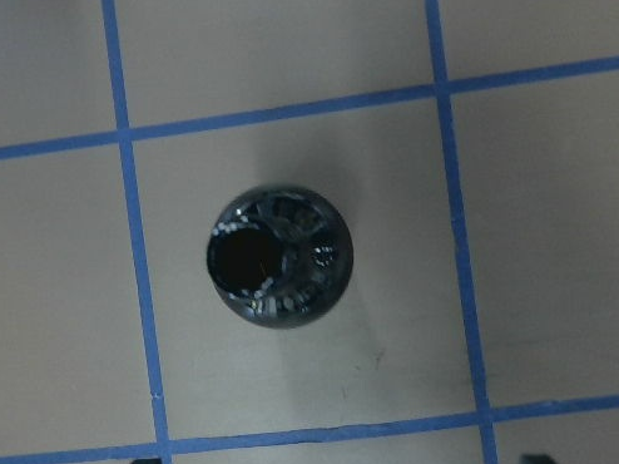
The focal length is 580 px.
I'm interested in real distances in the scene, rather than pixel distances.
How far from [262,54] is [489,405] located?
0.308 m

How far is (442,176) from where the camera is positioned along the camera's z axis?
428 mm

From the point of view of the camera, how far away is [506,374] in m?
0.422

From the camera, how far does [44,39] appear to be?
44.4cm

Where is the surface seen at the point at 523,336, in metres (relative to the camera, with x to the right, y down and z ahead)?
(0.155, 0.076, 0.422)

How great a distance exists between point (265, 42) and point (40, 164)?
0.195 meters

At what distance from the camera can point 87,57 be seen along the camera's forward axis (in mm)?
443

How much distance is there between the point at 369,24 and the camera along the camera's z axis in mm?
433

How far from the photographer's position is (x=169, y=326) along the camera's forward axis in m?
0.434

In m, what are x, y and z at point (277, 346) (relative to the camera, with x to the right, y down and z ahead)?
(-0.024, 0.086, 0.430)

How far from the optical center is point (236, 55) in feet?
1.435

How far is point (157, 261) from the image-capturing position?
17.17 inches

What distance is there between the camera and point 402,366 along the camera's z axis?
426 millimetres

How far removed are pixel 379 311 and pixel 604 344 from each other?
16.3 centimetres

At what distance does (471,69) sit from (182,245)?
0.249 meters

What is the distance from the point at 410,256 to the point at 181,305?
0.576ft

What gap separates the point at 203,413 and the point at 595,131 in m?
0.354

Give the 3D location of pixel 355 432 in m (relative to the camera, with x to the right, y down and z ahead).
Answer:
(0.034, 0.149, 0.426)
